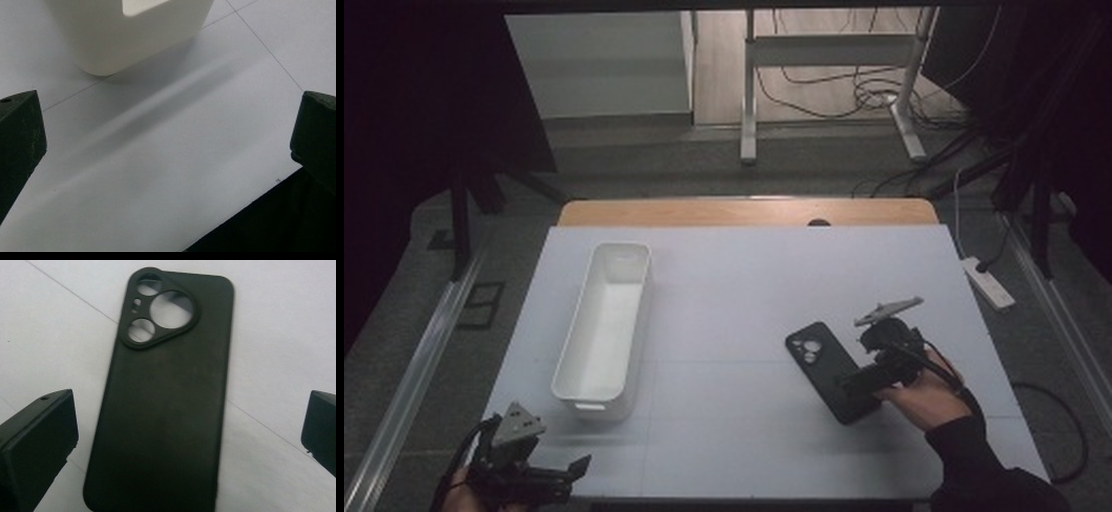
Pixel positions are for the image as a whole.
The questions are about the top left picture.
How far does the white bin seen at (131, 20) lie from the point of view of this shot? Roughly is fine. Answer: About 0.11 metres
Estimate the distance from the camera to point (316, 104). Roughly is fine. Answer: About 0.07 metres
Point (96, 163) — depth? Roughly is fine. Answer: About 0.14 metres
